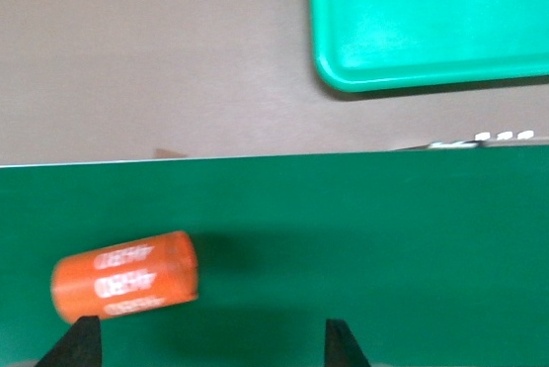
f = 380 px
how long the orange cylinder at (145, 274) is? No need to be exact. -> 4 inches
